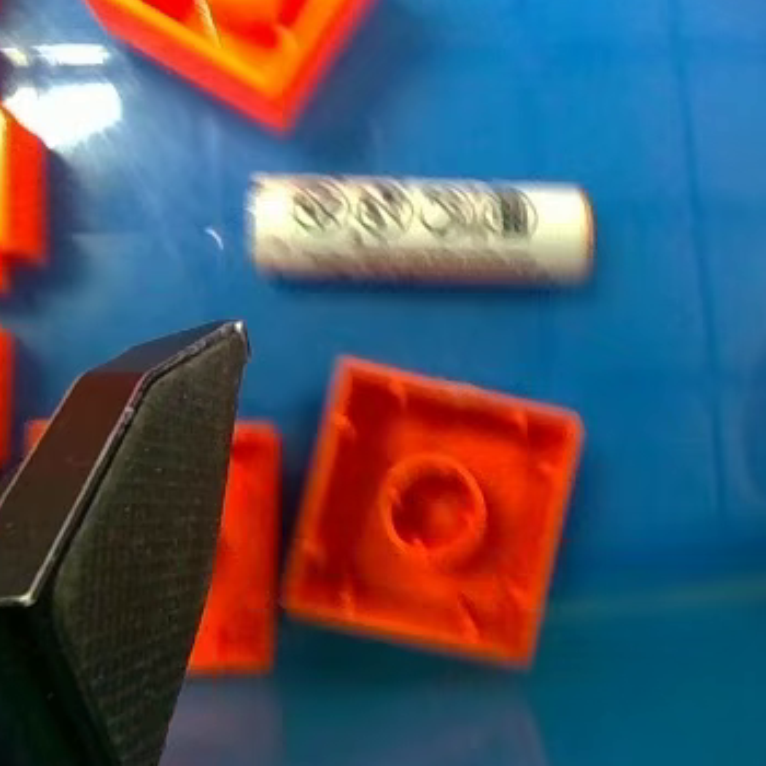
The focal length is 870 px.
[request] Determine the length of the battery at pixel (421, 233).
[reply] ~2.0 inches
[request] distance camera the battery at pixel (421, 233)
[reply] ~4.9 inches
